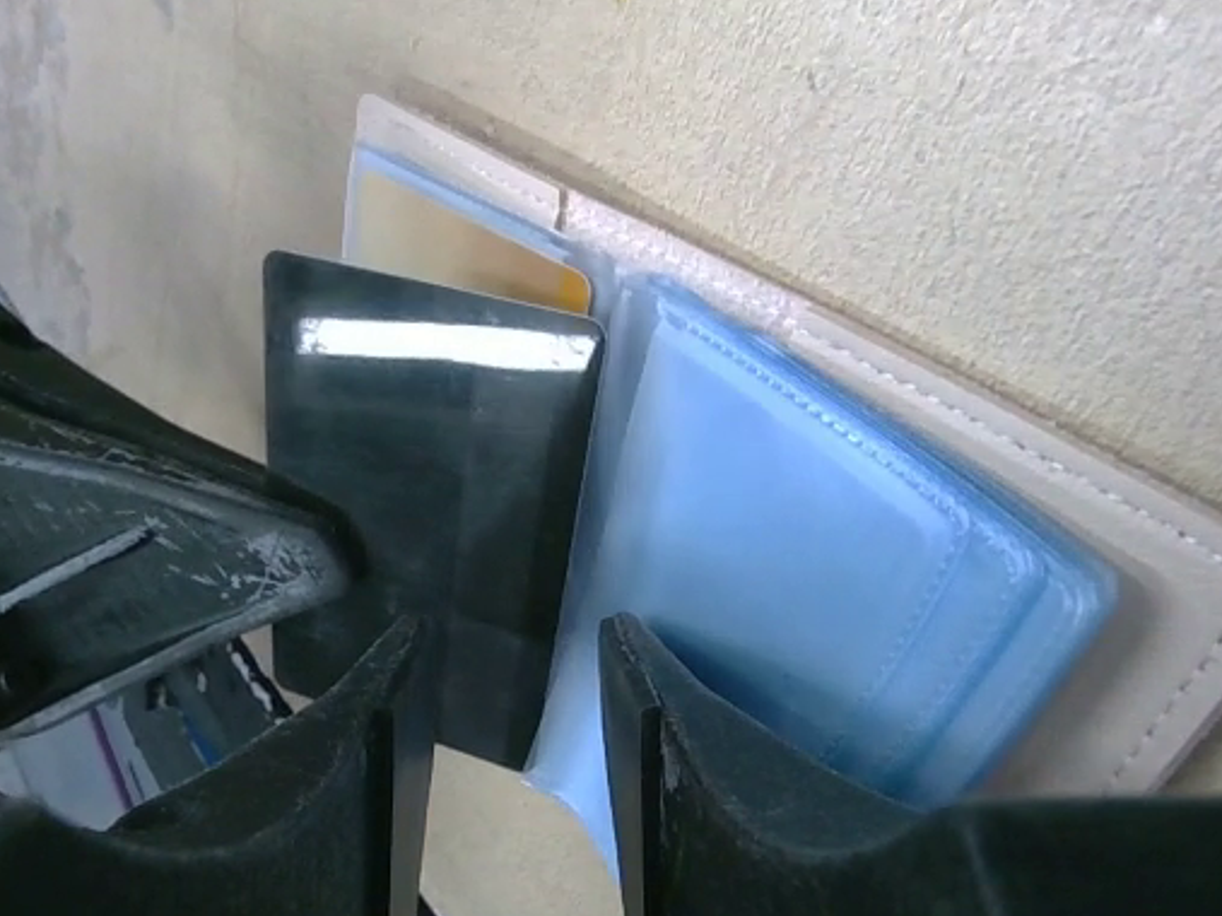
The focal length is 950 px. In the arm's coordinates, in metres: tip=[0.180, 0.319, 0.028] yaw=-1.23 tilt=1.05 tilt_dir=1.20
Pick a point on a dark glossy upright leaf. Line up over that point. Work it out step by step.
Dark glossy upright leaf: pixel (427, 497)
Spot straight below the gripper: (560, 619)
Gap right in the image ≈ -0.018 m
Gap up in the image ≈ 0.019 m
Image right, in the arm's axes = (cos(yaw), sin(yaw)) = (cos(-1.23), sin(-1.23)) = (0.334, -0.942)
Image up, in the arm's axes = (-sin(yaw), cos(yaw)) = (0.942, 0.334)
Move = gap right · image right + gap up · image up = -0.018 · (0.334, -0.942) + 0.019 · (0.942, 0.334) = (0.012, 0.023) m
Target = tip + move = (0.180, 0.319) + (0.012, 0.023) = (0.192, 0.342) m
Length of the move = √(0.012² + 0.023²) = 0.026 m
Lined up already (within 0.02 m)? 0.026 ≥ 0.02, so no
